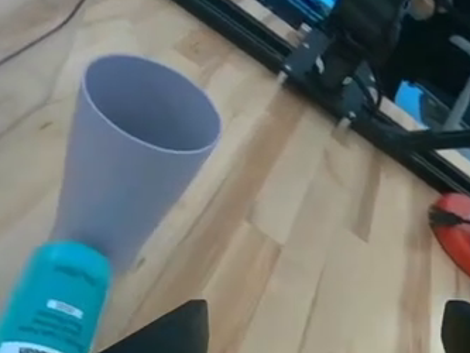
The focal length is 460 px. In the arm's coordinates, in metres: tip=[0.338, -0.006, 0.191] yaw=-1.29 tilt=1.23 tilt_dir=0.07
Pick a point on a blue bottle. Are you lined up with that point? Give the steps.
Blue bottle: at (41, 342)
Where the gripper would land if lowered straight down: below the picture
Offset right in the picture ~ -0.065 m
Offset up in the picture ~ 0.057 m
Picture right, in the arm's axes = (cos(yaw), sin(yaw)) = (cos(-1.29), sin(-1.29)) = (0.277, -0.961)
Picture up, in the arm's axes = (-sin(yaw), cos(yaw)) = (0.961, 0.277)
Move = offset right * picture right + offset up * picture up = -0.065 * (0.277, -0.961) + 0.057 * (0.961, 0.277) = (0.037, 0.078) m
Target = tip + move = (0.338, -0.006) + (0.037, 0.078) = (0.375, 0.072) m
Distance to move = sqrt(0.037**2 + 0.078**2) = 0.086 m
Lined up (within 0.02 m)? 0.086 >= 0.02, so no
